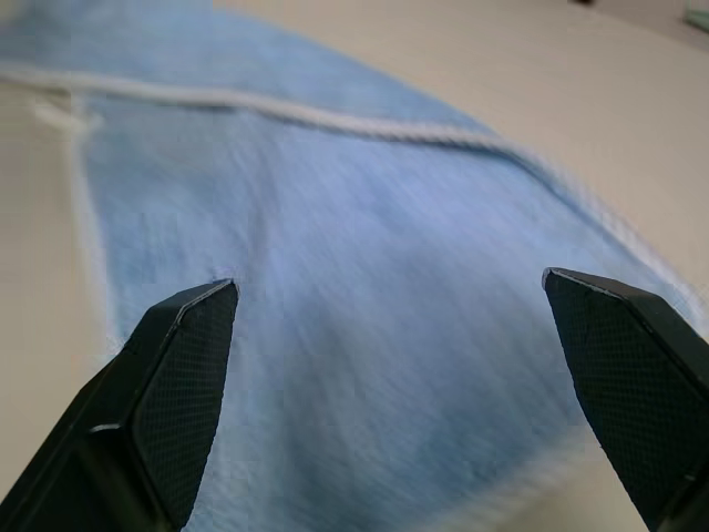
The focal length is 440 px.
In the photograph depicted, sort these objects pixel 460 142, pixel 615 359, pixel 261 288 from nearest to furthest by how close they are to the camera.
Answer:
1. pixel 615 359
2. pixel 261 288
3. pixel 460 142

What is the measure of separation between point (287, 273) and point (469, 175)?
10.9cm

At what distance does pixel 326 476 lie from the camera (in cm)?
12.6

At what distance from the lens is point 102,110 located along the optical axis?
0.769ft

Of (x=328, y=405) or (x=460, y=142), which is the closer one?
(x=328, y=405)

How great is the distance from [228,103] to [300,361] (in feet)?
0.544

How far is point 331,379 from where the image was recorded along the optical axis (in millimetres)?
145

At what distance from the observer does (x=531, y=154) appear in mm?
234

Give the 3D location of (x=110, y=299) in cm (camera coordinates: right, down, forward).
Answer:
(-8.9, 1.3, 16.1)

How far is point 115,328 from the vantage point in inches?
6.04

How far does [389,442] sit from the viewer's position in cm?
13.3

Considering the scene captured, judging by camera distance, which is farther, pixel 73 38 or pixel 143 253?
pixel 73 38

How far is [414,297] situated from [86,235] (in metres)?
0.137

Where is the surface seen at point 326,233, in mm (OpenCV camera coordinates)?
(-10, -14, 188)

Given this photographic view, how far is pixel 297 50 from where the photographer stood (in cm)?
29.8

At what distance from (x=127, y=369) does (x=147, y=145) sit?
0.185 m

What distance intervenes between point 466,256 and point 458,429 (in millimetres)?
74

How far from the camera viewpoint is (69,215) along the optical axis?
187 millimetres

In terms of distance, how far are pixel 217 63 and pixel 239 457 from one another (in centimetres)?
24.3

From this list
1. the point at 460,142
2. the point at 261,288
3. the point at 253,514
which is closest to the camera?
the point at 253,514

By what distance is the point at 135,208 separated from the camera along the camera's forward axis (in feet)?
0.623

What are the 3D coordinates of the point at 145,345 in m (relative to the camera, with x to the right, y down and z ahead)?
(-0.031, 0.012, 0.067)

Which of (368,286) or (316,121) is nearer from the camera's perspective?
(368,286)
